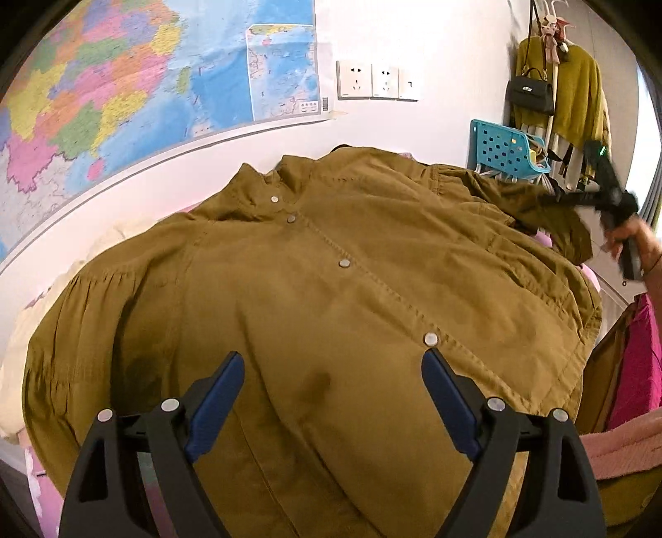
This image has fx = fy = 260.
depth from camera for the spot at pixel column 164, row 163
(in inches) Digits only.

12.1

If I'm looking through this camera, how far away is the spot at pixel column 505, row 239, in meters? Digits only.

0.283

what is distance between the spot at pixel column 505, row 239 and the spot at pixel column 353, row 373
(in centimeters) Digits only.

27.1

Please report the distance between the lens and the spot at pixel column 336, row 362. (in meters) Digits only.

0.200

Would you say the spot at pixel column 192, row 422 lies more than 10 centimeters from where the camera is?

No.

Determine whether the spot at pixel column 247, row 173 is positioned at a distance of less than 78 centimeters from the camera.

Yes.

